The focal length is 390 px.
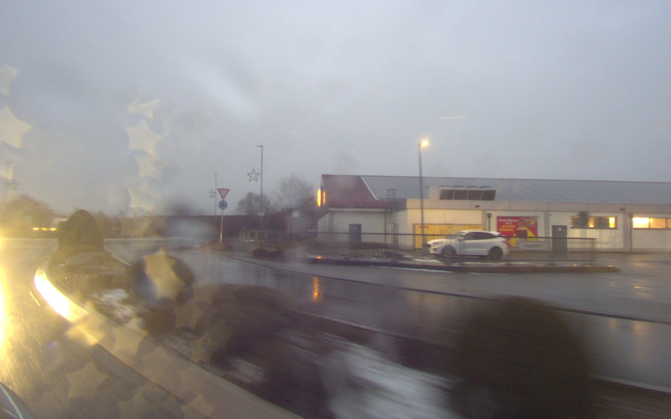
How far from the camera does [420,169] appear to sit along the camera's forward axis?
71.6 feet

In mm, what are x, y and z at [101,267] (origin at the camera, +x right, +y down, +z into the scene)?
(-6390, 1537, 10471)

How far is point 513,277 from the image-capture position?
14616mm

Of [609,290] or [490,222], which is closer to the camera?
[609,290]

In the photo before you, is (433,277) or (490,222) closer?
(433,277)

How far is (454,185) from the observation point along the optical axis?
33.3 metres

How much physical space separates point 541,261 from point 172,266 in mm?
13140

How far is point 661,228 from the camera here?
110 feet

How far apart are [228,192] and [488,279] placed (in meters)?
19.1

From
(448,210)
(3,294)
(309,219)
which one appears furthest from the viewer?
(309,219)

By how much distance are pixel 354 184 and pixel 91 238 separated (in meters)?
32.7

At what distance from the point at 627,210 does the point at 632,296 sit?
98.6 feet

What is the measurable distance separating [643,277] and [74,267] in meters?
17.3

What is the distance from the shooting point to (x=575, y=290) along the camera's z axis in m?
9.69

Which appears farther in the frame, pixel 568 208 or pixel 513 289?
pixel 568 208

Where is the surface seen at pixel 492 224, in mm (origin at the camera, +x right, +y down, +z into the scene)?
(12811, 1175, 32263)

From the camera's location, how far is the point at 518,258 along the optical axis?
47.6ft

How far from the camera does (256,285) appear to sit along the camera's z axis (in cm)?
3412

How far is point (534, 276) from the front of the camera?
47.3 ft

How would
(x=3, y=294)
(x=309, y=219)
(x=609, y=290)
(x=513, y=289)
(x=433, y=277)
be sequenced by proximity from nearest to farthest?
(x=3, y=294) → (x=609, y=290) → (x=433, y=277) → (x=513, y=289) → (x=309, y=219)

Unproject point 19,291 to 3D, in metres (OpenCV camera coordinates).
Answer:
(-6.92, 1.75, 8.32)

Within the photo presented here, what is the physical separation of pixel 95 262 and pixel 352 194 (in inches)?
1268

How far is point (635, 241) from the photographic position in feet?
109
